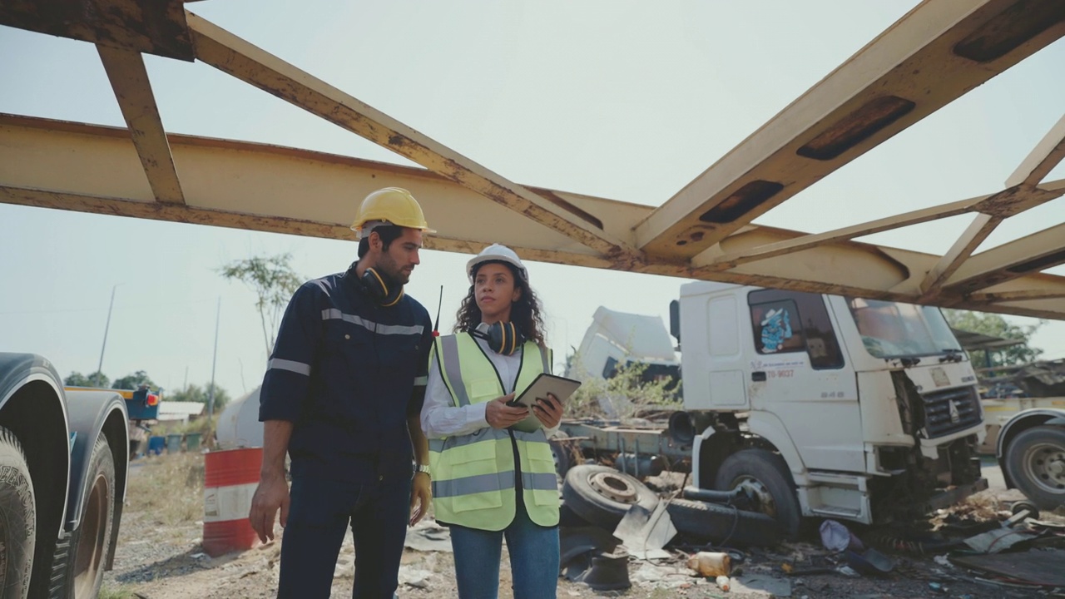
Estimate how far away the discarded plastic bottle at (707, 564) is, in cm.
484.8
